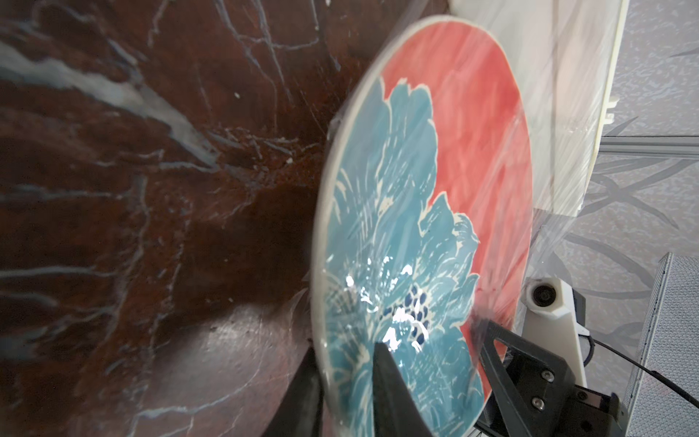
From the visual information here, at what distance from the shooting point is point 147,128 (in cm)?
7.0

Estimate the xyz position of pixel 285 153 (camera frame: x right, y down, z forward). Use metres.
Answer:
(-0.026, -0.025, 0.101)

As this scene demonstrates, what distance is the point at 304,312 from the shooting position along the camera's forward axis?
12.6cm

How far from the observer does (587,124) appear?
20.2cm

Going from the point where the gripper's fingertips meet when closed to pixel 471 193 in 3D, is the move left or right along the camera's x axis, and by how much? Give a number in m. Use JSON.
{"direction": "right", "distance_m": 0.079}

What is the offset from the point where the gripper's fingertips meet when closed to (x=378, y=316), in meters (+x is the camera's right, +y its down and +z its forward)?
(0.015, -0.004, 0.026)

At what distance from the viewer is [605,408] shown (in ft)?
0.566

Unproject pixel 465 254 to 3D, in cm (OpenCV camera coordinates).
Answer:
(8.3, 2.5, 17.2)

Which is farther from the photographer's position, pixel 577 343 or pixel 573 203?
pixel 573 203

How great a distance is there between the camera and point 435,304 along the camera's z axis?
0.159m

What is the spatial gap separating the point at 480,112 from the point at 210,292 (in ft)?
0.491

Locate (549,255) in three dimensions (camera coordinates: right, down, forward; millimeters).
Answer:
(554, 98, 670)

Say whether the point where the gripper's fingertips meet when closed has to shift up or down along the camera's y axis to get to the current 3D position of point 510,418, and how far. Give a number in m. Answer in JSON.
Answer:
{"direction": "down", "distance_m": 0.078}

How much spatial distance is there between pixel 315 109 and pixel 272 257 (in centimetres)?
6.3

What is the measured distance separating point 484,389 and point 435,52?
0.722 ft

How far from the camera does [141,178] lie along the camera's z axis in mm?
72

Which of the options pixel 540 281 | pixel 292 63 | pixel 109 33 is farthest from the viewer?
pixel 540 281

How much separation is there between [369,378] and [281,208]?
0.070 metres

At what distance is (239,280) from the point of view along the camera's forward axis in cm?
9.9

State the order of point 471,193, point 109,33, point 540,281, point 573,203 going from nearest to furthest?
point 109,33, point 471,193, point 540,281, point 573,203

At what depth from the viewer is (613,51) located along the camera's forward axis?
14.8cm

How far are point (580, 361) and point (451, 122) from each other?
223 mm

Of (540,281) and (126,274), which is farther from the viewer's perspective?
(540,281)

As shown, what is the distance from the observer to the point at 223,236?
0.298ft

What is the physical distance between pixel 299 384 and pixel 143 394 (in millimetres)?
57

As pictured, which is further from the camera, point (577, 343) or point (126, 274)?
point (577, 343)

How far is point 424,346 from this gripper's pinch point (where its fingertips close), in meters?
0.077
